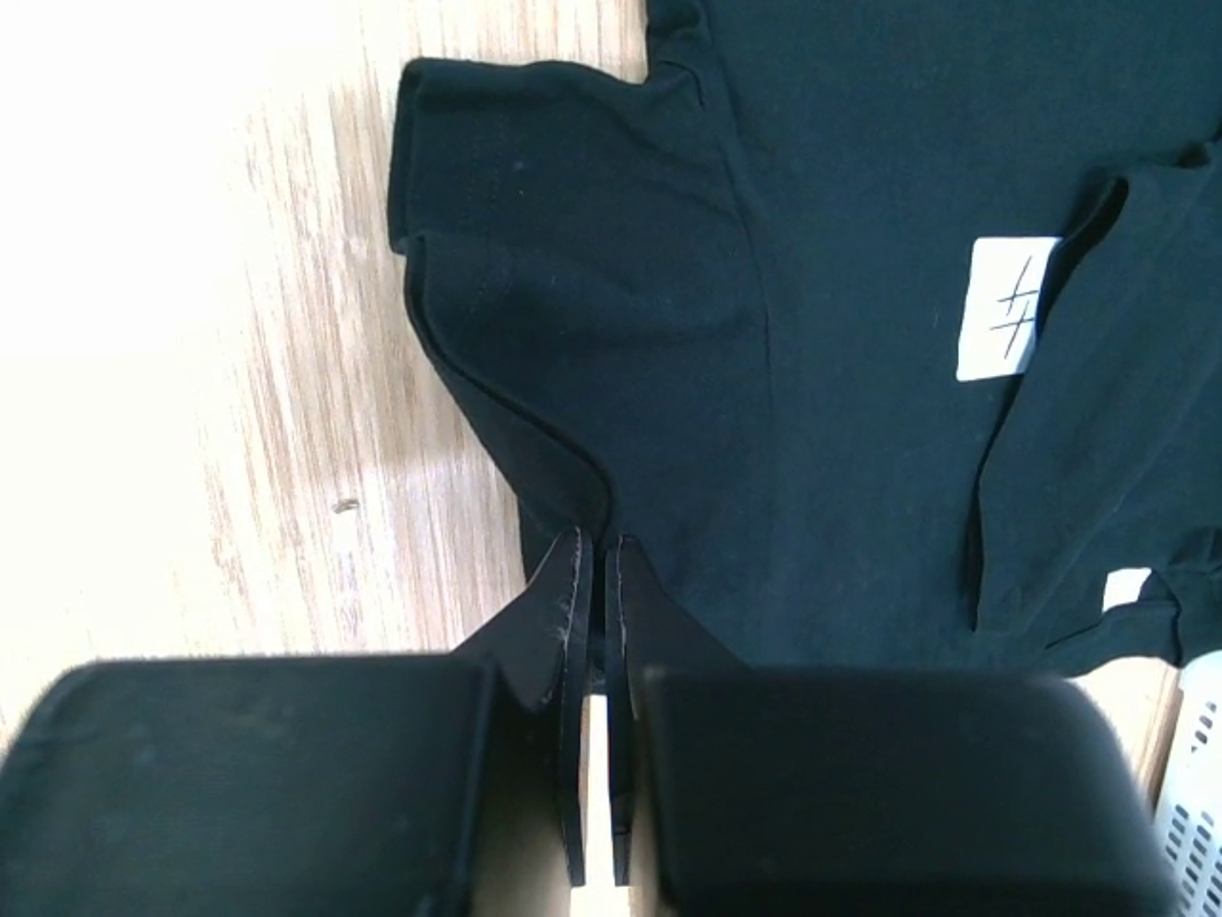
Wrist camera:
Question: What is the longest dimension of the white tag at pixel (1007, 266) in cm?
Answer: 4.8 centimeters.

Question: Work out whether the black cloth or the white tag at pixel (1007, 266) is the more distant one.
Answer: The white tag.

